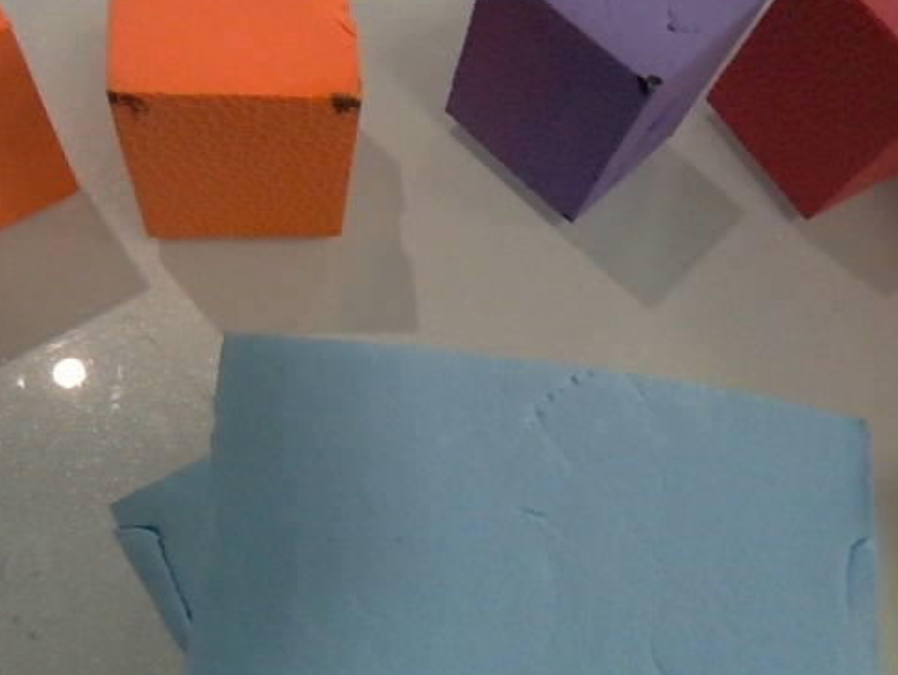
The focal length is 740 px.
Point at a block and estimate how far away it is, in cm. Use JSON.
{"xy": [233, 82], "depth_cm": 17.2}
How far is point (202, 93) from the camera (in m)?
0.170
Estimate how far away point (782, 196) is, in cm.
26.4
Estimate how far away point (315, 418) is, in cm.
6.3
